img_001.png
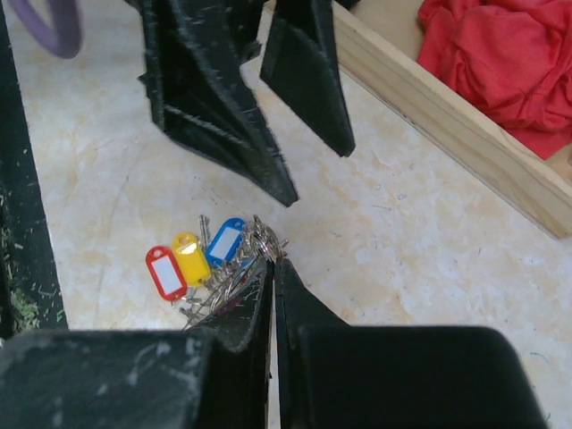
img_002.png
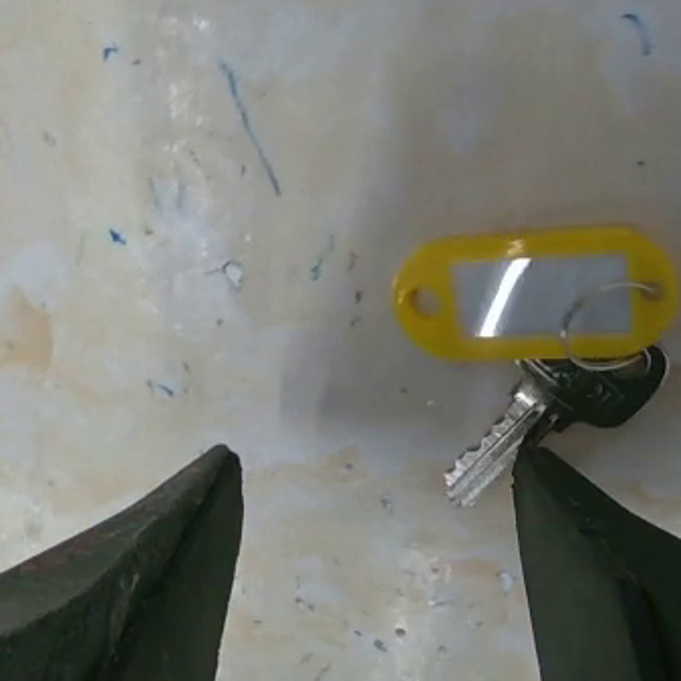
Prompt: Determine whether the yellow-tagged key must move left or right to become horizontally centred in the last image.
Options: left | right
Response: left

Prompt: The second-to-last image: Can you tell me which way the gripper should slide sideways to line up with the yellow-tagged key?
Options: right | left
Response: left

